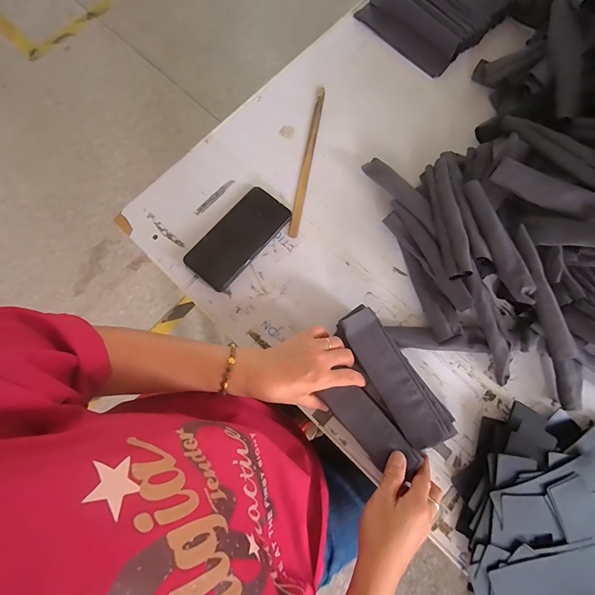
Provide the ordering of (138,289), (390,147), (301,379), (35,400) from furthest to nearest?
(138,289)
(390,147)
(301,379)
(35,400)

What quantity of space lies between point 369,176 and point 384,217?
7.0cm

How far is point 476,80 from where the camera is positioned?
1.891 ft

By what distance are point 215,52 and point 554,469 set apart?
1.70m

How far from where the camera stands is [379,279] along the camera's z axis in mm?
504

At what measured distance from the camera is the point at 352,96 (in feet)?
1.88

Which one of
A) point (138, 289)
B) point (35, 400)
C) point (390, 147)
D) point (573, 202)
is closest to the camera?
point (35, 400)

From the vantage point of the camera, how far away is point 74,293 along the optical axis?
51.63 inches

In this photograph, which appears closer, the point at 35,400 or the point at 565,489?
the point at 35,400

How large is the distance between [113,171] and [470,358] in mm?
1476

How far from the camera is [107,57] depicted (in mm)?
1524

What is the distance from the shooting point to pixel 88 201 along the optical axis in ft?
4.57

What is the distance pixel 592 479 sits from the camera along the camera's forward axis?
40.5 centimetres

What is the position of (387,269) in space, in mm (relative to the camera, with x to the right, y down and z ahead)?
(134, -42, 506)

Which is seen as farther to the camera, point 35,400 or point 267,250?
point 267,250

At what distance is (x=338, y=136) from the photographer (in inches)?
21.92

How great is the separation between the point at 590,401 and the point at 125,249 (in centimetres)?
142.9

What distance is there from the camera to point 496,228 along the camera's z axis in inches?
17.76

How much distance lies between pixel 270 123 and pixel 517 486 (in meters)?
0.62

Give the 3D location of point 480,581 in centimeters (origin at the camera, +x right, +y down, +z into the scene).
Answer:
(21.7, 33.9, 40.4)

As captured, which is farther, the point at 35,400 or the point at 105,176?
the point at 105,176

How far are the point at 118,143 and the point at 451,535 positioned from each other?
5.340 feet

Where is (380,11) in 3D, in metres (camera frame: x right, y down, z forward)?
(0.147, -0.507, 0.601)
